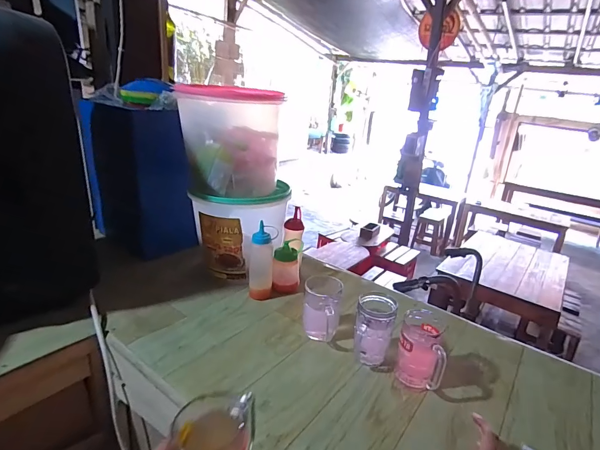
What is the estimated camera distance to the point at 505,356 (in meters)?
0.718

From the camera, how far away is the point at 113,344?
0.730m

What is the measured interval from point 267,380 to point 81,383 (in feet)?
1.327

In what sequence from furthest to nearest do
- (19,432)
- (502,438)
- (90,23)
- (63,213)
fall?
1. (90,23)
2. (63,213)
3. (19,432)
4. (502,438)

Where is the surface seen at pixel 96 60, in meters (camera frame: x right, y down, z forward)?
(-0.695, -0.567, 1.289)

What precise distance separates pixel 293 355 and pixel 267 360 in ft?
0.176

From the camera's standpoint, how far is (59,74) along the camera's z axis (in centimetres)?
72.7

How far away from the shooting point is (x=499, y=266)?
8.117 ft

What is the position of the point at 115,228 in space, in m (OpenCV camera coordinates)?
(-0.575, 0.012, 1.175)

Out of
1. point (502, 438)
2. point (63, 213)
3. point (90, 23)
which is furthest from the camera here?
point (90, 23)

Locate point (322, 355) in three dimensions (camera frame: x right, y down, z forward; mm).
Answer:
(47, 261, 702)

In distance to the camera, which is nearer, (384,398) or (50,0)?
(384,398)

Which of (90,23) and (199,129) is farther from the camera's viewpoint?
(90,23)

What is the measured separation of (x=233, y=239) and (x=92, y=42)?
0.937 m

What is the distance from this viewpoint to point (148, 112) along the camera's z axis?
96.1cm

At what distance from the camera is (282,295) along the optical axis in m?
0.905

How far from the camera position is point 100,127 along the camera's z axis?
1.045 m

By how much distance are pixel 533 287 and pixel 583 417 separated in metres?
1.908

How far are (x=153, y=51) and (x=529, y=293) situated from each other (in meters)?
2.296

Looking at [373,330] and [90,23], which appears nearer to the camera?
[373,330]

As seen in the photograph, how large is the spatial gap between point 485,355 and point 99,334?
793 millimetres

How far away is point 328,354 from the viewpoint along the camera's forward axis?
0.708 meters

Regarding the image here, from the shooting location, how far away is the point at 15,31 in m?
0.647
